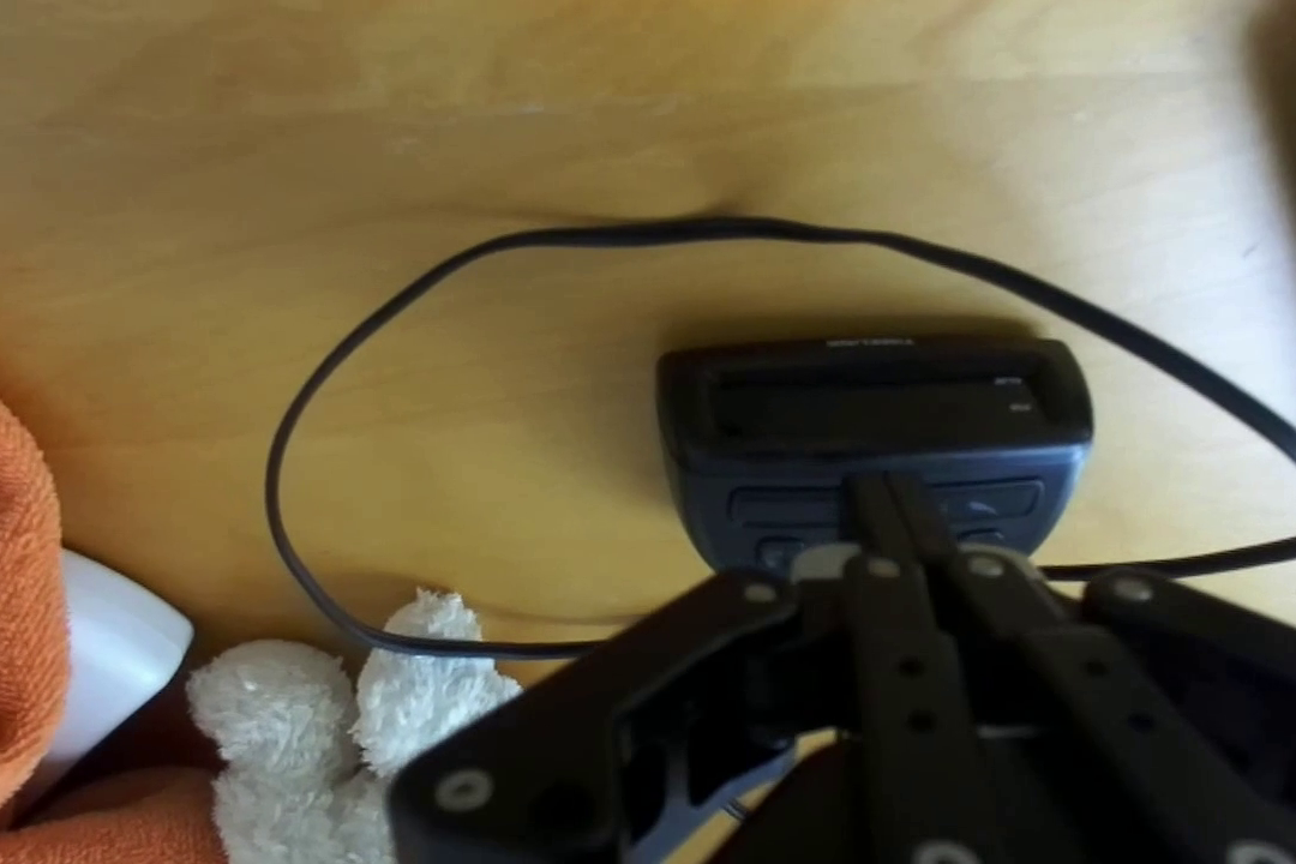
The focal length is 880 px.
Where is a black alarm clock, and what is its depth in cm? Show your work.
Position in the image: (877, 415)
Opposite edges: (667, 463), (1093, 432)
Apparent span = √((1093 - 667)² + (463 - 432)²) = 427 px
True span ≈ 9.5 cm
Distance = focal length × true span / apparent span = 880 × 9.5 / 427 = 19.6 cm
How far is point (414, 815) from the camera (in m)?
0.080
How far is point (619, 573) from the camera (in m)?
0.256
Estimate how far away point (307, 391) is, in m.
0.213
